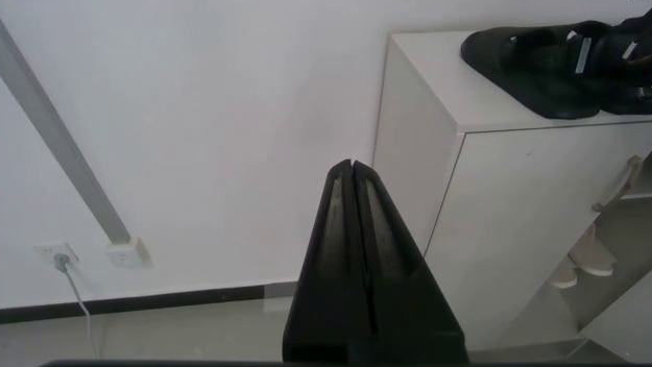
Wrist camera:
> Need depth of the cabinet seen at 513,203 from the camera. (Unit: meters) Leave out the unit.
0.39
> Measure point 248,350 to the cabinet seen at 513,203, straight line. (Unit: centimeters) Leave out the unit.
73
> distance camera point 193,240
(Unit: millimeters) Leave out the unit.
766
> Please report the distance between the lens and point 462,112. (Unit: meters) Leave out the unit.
0.33
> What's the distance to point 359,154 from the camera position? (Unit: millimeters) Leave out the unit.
653
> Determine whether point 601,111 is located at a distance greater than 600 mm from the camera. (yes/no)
no
